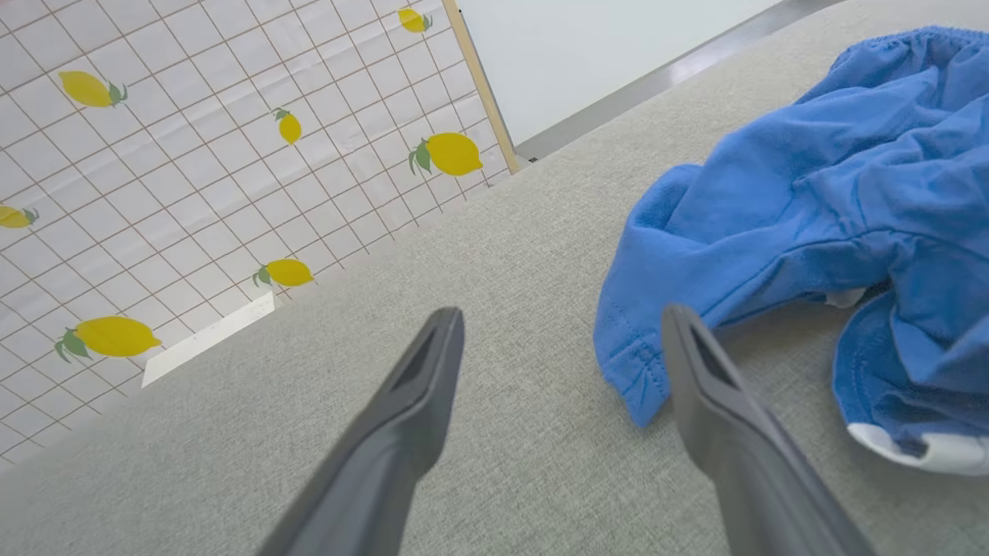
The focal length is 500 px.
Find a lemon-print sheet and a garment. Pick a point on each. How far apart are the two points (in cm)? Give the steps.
Lemon-print sheet: at (188, 128), depth ≈ 65.4 cm
Garment: at (973, 175), depth ≈ 14.1 cm
Offset in the image plane ≈ 62.3 cm
Depth offset = 65.4 - 14.1 = 51.3 cm
Straight-line distance = √(offset in the image plane² + depth offset²) = √(62.3² + 51.3²) = 80.7 cm
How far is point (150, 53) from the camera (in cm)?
60.0
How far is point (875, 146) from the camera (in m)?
0.20
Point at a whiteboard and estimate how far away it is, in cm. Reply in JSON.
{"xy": [587, 7], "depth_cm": 100.2}
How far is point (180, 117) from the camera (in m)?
0.65
